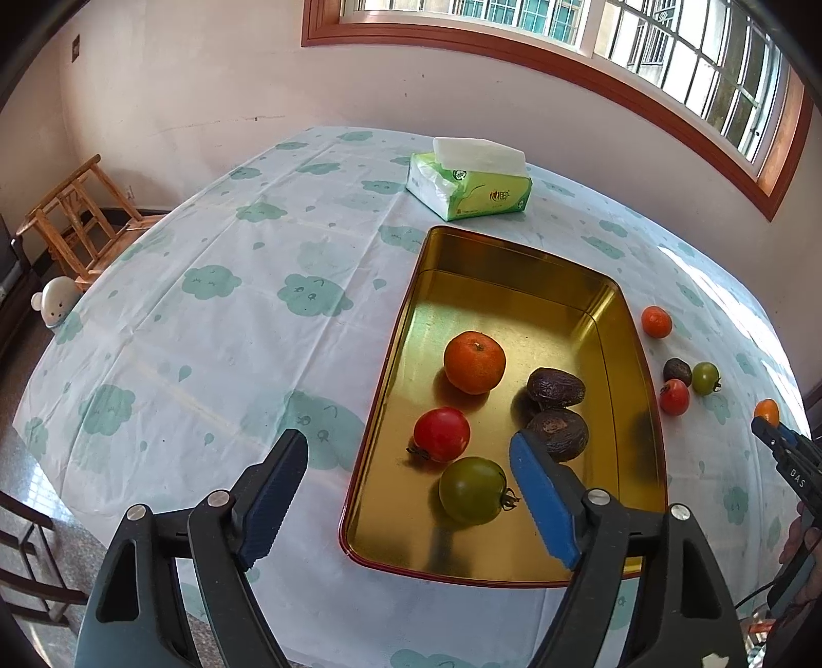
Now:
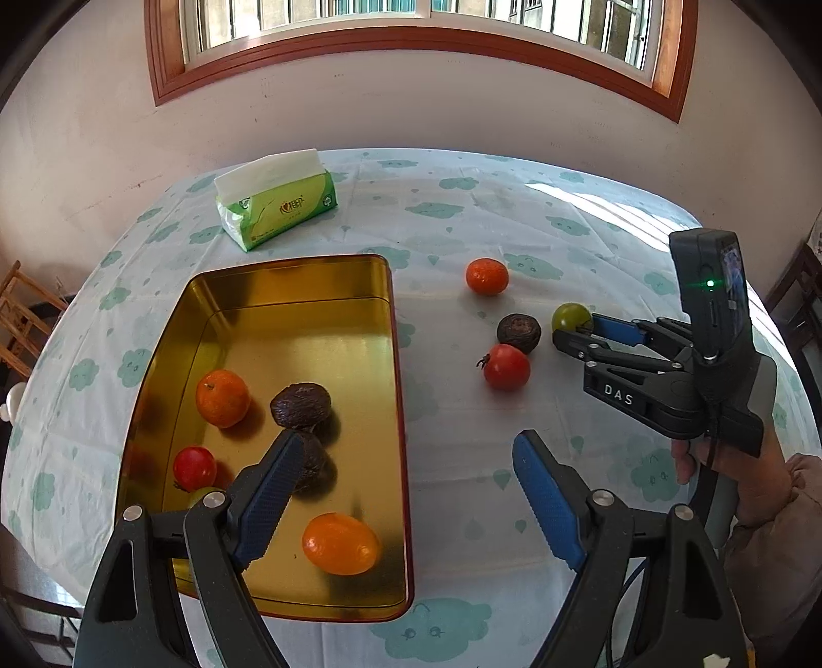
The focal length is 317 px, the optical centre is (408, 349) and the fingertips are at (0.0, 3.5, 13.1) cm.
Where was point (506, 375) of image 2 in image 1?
[679, 405]
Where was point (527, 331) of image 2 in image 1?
[686, 374]
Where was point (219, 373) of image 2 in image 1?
[482, 336]
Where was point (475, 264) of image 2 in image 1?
[651, 310]
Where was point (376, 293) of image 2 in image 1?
[587, 308]
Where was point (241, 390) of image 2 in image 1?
[503, 360]
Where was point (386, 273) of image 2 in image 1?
[614, 296]
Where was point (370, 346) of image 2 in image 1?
[570, 351]
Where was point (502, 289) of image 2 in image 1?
[665, 335]
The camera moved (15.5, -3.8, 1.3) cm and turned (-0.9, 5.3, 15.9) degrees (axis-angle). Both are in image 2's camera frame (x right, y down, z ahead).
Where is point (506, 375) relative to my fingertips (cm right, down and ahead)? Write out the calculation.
Match in image 1: (679, 405)
Lens distortion: too large to triangulate
Estimated depth ~ 20.5 cm
Right of the camera ~ 6.5 cm
Down from the camera ~ 1.8 cm
Offset = (right, down, depth) - fingertips = (6.5, 1.8, 20.5) - (0.0, 3.5, 13.1) = (6.5, -1.7, 7.4) cm
Would the fingertips close on that exact spot? no
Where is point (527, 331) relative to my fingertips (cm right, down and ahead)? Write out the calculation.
Match in image 1: (686, 374)
Lens distortion: too large to triangulate
Estimated depth ~ 23.0 cm
Right of the camera ~ 9.0 cm
Down from the camera ~ -1.4 cm
Offset = (right, down, depth) - fingertips = (9.0, -1.4, 23.0) - (0.0, 3.5, 13.1) = (9.0, -4.9, 9.9) cm
Would the fingertips close on that exact spot? no
